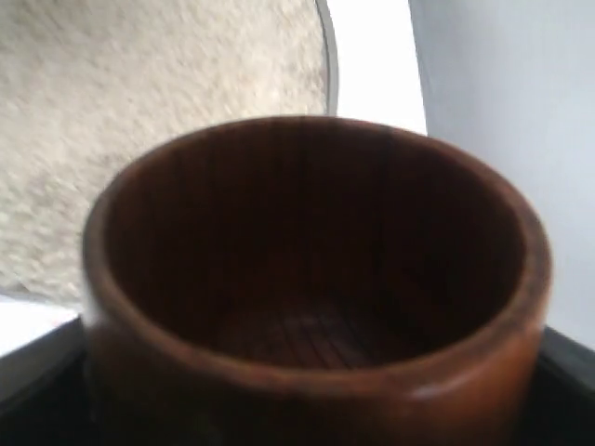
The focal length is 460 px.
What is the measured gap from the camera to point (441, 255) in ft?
0.331

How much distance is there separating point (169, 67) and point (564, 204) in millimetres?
307

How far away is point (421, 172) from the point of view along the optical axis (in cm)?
9.9

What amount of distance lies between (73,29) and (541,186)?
34.0 centimetres

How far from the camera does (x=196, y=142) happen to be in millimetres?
96

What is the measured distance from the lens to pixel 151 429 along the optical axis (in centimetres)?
6.2

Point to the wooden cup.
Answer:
(312, 372)

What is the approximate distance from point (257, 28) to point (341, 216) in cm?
15.7

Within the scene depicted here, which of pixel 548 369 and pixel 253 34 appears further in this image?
pixel 253 34

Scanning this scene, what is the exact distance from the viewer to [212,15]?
0.729ft

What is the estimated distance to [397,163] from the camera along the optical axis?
0.102m

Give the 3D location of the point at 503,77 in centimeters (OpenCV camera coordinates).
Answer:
(16.3, -10.0, 36.5)

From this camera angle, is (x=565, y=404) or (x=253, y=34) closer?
(x=565, y=404)

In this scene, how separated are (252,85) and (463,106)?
235 mm

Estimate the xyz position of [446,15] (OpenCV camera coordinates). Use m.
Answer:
(0.126, -0.158, 0.387)

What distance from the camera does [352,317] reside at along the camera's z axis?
11.9 cm

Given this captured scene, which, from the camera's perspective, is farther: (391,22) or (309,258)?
(391,22)

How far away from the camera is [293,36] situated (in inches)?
9.86
